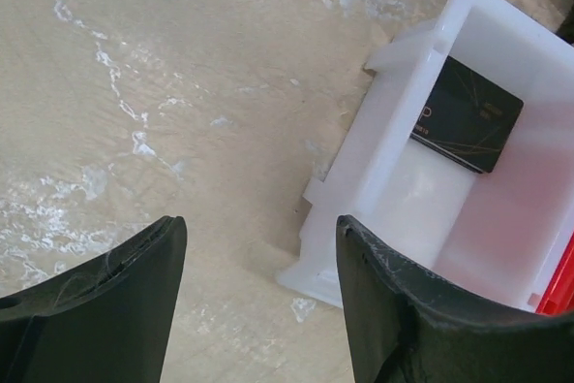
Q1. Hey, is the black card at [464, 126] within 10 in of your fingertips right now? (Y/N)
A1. Y

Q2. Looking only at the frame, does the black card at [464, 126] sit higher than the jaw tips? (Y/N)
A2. Y

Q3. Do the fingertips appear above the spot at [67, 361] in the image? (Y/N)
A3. Y

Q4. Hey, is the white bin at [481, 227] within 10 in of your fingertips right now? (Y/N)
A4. Y

